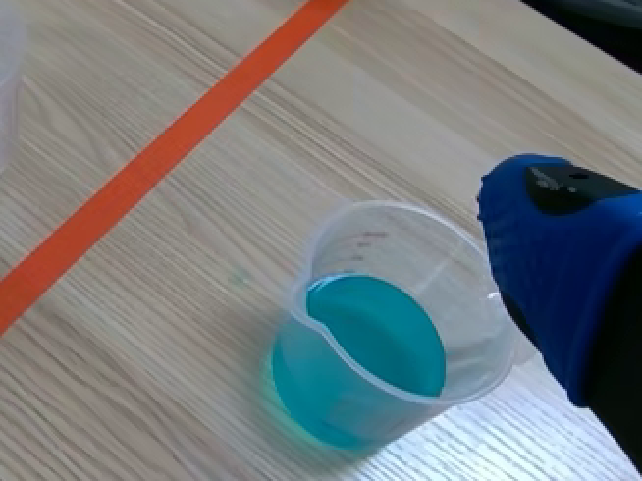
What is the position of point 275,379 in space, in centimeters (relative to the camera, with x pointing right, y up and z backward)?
(-2.2, -6.6, -37.4)

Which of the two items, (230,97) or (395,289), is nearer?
(395,289)

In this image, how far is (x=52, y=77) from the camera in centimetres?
42.8

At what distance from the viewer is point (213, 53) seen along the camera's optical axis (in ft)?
1.541

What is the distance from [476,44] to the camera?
0.539 metres

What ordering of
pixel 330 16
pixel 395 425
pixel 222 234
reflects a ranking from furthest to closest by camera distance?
pixel 330 16
pixel 222 234
pixel 395 425

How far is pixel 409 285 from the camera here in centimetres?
37.6

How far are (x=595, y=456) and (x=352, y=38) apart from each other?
0.286 metres

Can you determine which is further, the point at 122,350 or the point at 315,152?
the point at 315,152

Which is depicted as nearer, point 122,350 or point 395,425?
point 395,425

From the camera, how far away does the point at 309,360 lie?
32.5 centimetres

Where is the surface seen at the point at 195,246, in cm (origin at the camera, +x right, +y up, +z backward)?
(-6.7, -0.3, -40.5)

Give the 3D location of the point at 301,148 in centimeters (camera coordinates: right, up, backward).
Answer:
(-1.2, 5.5, -45.4)

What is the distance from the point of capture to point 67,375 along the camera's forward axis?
354 millimetres

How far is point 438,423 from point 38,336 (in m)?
0.200

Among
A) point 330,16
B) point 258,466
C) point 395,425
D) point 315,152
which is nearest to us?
point 395,425

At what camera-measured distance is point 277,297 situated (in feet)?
1.327

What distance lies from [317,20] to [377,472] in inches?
11.38

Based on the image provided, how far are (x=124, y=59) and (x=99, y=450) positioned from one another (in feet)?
0.752

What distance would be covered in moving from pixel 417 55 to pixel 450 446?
10.09 inches

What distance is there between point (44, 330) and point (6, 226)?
0.197 ft

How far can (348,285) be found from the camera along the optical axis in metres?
0.376

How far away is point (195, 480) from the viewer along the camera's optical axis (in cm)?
35.0
